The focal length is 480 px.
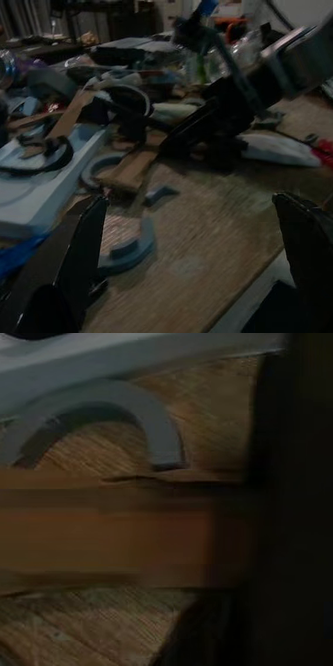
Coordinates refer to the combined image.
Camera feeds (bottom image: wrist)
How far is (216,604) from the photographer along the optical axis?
0.101m

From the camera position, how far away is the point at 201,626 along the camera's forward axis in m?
0.087

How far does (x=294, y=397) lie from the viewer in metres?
0.099

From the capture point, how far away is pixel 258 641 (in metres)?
0.083

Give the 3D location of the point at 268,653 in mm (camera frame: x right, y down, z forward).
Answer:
(18, 27, 82)

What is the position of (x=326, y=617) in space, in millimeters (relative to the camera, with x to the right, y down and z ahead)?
(30, 22, 85)

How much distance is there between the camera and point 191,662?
0.250 ft

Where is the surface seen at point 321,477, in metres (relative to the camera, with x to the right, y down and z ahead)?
(0.030, -0.004, 0.090)

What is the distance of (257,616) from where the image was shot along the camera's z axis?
0.278 ft

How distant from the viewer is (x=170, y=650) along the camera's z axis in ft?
0.271

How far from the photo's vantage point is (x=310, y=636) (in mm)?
83

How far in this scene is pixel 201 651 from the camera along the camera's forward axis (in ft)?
0.258
